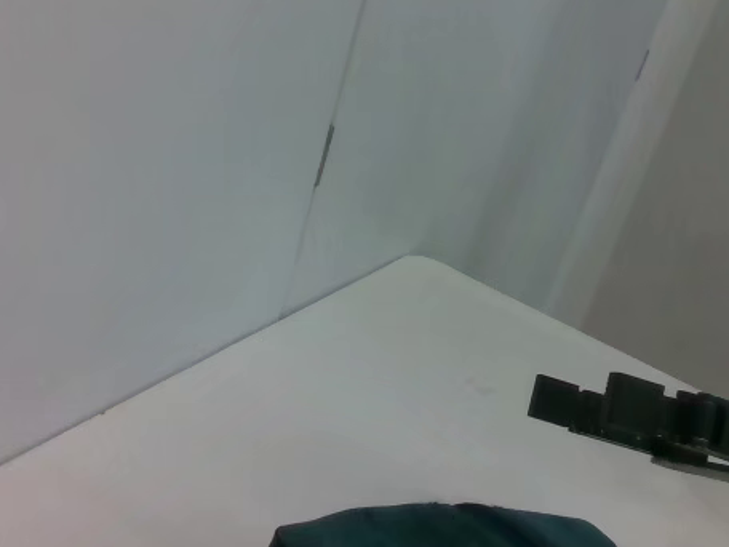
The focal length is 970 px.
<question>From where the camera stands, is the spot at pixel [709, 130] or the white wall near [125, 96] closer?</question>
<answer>The white wall near [125, 96]</answer>
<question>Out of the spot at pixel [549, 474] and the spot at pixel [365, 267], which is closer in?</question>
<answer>The spot at pixel [549, 474]</answer>
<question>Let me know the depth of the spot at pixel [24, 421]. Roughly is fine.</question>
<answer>Roughly 49 centimetres</answer>
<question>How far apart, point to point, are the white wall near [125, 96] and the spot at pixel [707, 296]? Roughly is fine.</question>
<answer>Roughly 121 centimetres</answer>
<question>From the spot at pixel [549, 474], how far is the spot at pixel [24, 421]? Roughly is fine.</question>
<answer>Roughly 32 centimetres</answer>
